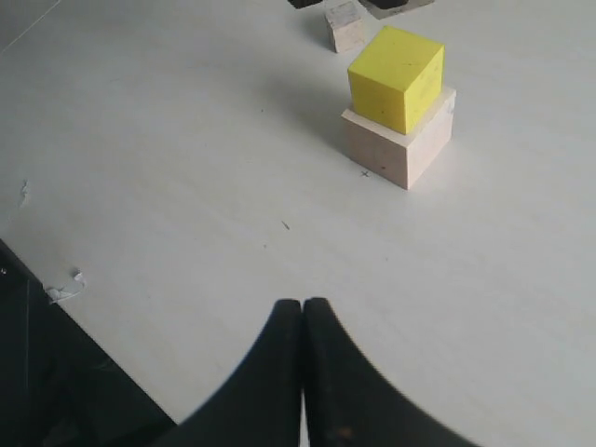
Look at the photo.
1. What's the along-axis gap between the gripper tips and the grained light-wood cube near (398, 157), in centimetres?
33.8 centimetres
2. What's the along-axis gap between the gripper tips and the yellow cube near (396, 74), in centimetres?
30.4 centimetres
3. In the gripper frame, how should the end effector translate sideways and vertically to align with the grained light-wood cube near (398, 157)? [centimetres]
right: 10.3 centimetres, down: 4.0 centimetres
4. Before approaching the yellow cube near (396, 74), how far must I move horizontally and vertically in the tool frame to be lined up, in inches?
right: 3.4 inches, up: 1.6 inches
